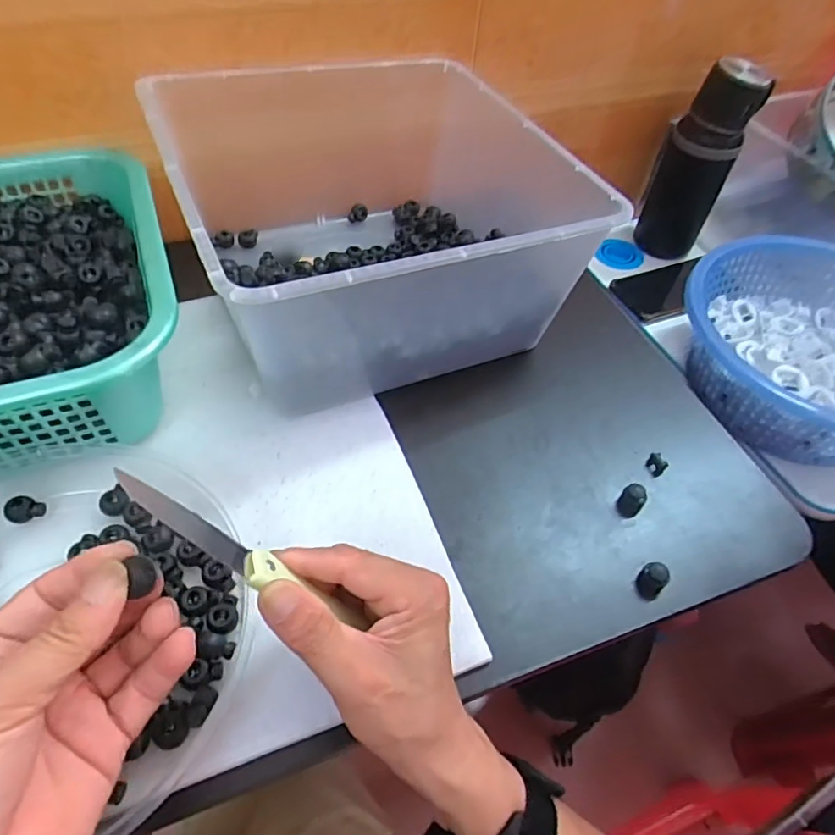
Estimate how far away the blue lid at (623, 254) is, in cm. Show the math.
Endpoints: (598, 249), (644, 261)
Real size: about 6.4 cm
Size in pixels = sqrt((644 - 598)^2 + (261 - 249)^2) = 48 px
Focal length: about 580 px
Distance from the camera = focal length * real size / size in pixels = 580 * 6.4 / 48 = 77.3 cm
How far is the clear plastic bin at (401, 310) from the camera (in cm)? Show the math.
Endpoints: (178, 204), (632, 207)
Real size: about 38.4 cm
Size in pixels = sqrt((632 - 178)^2 + (207 - 204)^2) = 454 px
Distance from the camera = focal length * real size / size in pixels = 580 * 38.4 / 454 = 49.1 cm
